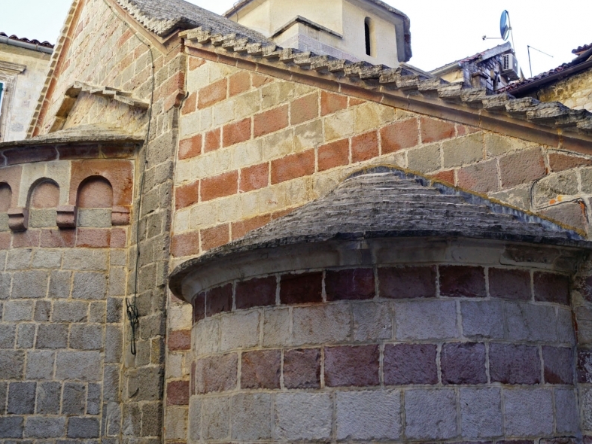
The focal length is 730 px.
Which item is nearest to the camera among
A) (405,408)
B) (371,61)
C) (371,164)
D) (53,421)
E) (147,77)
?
(405,408)

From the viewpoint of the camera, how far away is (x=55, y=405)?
6.70 metres

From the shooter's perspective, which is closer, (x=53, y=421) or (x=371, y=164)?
(x=371, y=164)

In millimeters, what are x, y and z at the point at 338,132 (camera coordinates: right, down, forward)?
(347, -724, 5898)

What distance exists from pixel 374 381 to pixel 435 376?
0.34m

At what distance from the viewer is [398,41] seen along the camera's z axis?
16494 mm

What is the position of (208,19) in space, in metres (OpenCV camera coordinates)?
(-1.28, -2.98, 10.90)

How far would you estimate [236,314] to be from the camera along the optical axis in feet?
15.5

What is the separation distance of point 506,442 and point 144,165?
4610 millimetres

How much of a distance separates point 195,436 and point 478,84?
12.4m

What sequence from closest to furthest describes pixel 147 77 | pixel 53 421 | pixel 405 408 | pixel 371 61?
1. pixel 405 408
2. pixel 53 421
3. pixel 147 77
4. pixel 371 61

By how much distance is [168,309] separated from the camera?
652cm

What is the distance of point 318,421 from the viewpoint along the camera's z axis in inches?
163

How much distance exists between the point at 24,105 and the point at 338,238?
12264 millimetres

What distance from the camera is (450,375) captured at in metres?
4.04

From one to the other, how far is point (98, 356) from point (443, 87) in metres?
3.97

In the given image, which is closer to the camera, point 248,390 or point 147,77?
point 248,390

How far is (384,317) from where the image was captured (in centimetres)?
416

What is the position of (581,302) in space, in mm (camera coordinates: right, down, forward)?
(1775, 500, 4466)

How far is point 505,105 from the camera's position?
4886 millimetres

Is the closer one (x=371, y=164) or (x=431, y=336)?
(x=431, y=336)

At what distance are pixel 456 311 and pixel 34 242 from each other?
4.52 meters

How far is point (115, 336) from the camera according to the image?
272 inches
